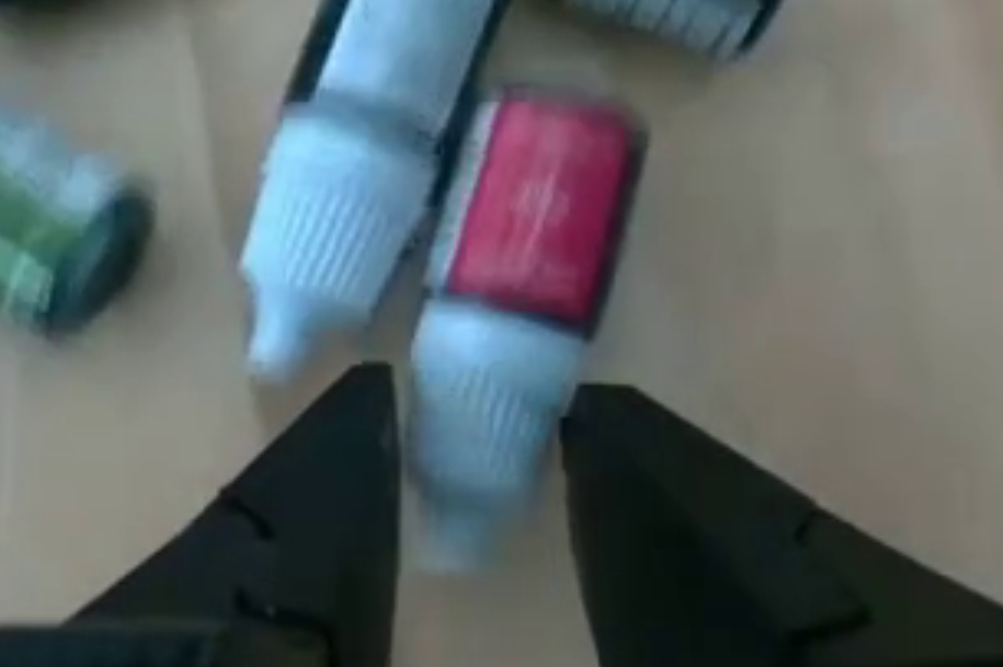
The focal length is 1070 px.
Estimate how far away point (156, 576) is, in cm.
6.4
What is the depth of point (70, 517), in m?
0.112
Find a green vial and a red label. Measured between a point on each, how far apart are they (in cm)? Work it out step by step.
Green vial: pixel (11, 208), depth ~ 10.1 cm
Red label: pixel (554, 175), depth ~ 10.3 cm
Difference across the image ~ 5.2 cm
Depth difference = 10.3 - 10.1 = 0.2 cm
Distance = sqrt(difference across the image**2 + depth difference**2) = sqrt(5.2**2 + 0.2**2) = 5.2 cm
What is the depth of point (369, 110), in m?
0.106
